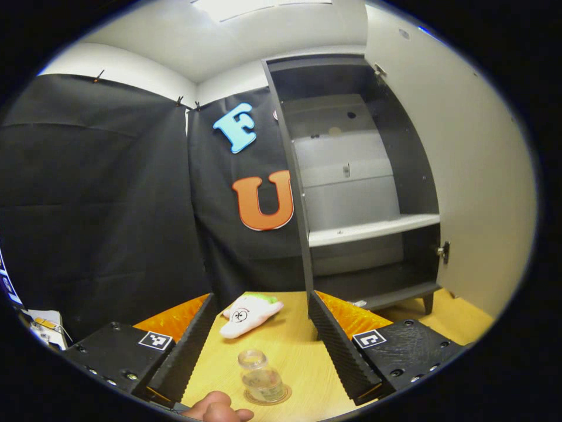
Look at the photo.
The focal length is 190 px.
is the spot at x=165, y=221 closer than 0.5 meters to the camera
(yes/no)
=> no
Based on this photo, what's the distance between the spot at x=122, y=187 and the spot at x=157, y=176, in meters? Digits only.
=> 0.191
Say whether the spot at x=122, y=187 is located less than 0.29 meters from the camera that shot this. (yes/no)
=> no
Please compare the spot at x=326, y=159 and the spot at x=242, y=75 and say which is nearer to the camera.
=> spot at x=326, y=159
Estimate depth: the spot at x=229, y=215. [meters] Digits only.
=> 0.855
